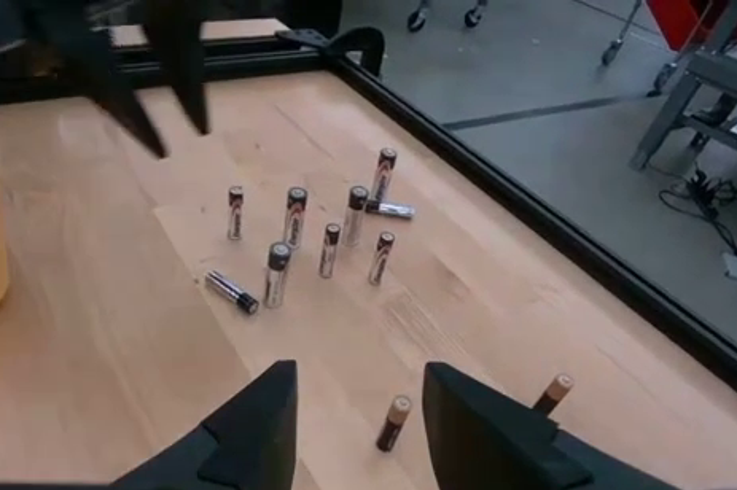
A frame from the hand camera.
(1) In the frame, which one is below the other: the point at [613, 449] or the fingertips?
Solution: the point at [613, 449]
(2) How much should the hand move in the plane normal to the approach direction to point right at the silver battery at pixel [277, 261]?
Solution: 1.4 inches left, 1.7 inches down
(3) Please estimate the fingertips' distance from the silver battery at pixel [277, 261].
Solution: 8.8 inches
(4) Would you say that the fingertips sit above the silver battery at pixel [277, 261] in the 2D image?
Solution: no
